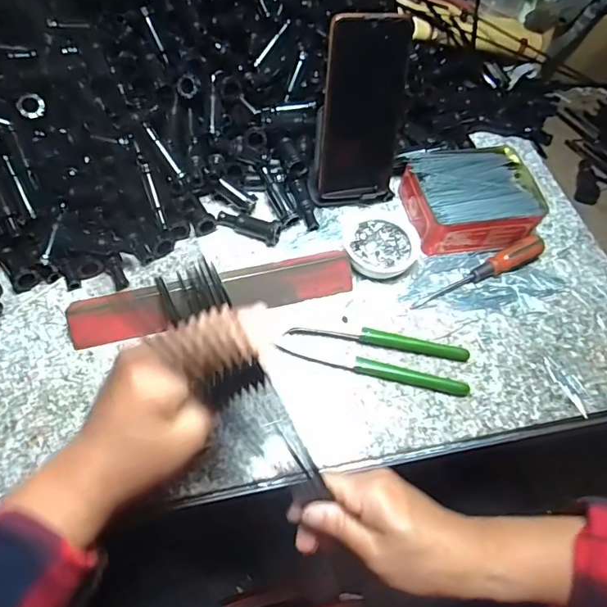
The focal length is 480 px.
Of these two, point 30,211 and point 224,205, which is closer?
point 30,211

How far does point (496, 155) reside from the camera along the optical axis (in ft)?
1.790

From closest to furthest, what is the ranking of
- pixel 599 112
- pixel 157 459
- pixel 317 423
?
pixel 157 459 < pixel 317 423 < pixel 599 112

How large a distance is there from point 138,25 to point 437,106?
1.129 feet

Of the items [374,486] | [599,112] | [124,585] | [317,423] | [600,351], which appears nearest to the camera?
[374,486]

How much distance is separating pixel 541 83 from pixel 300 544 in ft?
2.257

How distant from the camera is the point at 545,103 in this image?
0.682 metres

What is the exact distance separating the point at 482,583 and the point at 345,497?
0.316ft

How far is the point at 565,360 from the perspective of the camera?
1.524 ft

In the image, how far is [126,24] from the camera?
20.10 inches

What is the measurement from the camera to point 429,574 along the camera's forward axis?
12.52 inches

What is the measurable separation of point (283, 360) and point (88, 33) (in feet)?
1.354

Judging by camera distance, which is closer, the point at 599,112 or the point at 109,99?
the point at 109,99

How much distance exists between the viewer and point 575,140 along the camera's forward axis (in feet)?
2.191

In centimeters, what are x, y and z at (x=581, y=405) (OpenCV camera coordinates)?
(24.1, 8.8, 44.2)

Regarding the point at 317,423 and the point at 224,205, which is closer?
the point at 317,423

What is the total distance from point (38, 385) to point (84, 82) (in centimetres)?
30.8

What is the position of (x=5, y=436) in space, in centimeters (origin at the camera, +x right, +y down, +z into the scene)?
(-24.0, 10.6, 37.6)

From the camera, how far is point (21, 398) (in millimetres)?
393

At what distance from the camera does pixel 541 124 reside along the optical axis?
26.45 inches

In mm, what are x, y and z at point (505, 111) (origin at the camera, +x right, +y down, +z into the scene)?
(253, -242, 619)

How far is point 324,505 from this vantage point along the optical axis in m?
0.353

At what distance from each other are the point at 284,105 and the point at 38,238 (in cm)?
29.2
